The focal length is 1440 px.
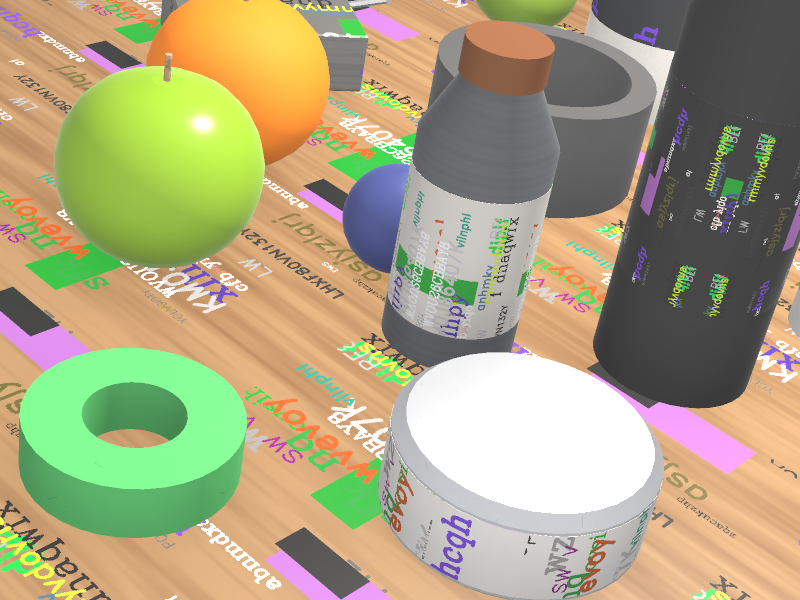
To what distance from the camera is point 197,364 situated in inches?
18.38

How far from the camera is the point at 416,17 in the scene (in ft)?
2.58

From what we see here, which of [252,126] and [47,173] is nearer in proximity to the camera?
[252,126]

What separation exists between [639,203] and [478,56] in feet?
0.27

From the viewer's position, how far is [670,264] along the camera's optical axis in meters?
0.50

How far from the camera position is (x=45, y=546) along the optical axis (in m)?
0.41

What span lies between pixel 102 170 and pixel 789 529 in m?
0.26

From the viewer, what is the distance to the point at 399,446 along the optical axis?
0.43 metres

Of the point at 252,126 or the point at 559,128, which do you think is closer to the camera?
the point at 252,126

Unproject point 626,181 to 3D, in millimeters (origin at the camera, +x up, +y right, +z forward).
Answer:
(52, 100, 640)

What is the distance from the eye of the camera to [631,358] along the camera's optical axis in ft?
1.71

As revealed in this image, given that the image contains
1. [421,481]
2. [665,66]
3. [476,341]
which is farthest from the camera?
[665,66]

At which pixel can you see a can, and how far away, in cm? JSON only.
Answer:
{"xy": [519, 476], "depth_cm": 42.0}

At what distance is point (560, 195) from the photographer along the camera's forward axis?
24.35 inches

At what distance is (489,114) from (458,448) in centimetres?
11.4

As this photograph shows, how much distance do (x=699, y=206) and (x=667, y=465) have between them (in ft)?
0.29

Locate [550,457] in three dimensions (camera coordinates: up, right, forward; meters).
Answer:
(-0.047, 0.045, 0.430)

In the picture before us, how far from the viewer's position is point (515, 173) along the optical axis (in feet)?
1.56
